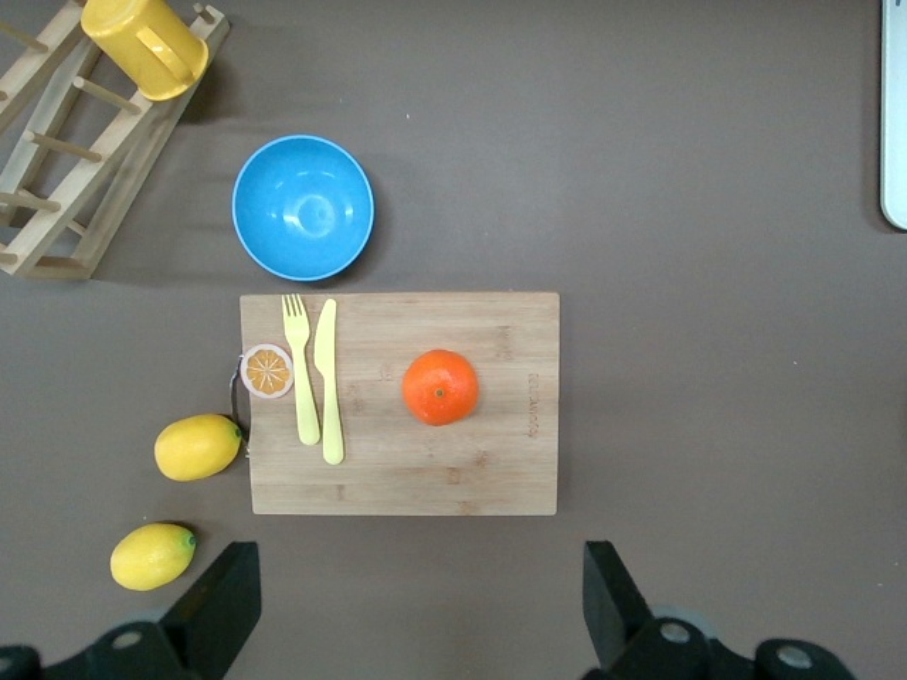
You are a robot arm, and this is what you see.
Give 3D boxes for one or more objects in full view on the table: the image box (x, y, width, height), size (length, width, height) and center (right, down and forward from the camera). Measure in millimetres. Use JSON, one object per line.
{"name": "yellow lemon", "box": [154, 414, 88, 68], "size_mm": [74, 63, 54], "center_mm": [-258, 108, 570]}
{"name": "blue bowl", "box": [232, 135, 142, 145], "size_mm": [132, 125, 51], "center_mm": [-142, -127, 544]}

